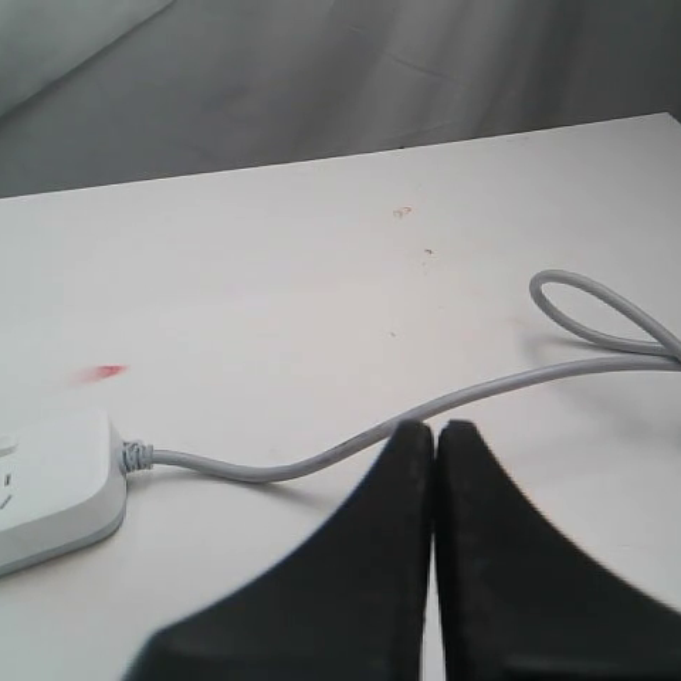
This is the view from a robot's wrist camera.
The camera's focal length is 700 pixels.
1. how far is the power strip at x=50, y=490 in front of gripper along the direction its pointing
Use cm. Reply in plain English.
Looking down the gripper's axis, the fingertips are behind the power strip at x=50, y=490 by 16.9 cm.
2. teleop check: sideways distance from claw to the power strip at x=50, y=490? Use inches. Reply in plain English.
The side offset from the fingertips to the power strip at x=50, y=490 works out to 6.6 in to the left.
